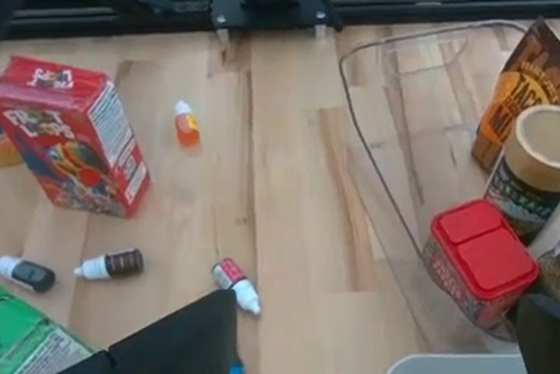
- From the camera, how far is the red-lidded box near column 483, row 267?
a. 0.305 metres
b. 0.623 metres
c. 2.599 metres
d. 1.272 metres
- a
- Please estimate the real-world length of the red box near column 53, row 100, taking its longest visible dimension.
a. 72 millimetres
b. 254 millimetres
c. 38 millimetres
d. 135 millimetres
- d
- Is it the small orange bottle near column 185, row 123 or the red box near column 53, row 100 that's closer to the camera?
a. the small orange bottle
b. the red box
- b
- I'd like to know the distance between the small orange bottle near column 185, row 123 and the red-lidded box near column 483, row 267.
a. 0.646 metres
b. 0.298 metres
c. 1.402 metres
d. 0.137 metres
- b
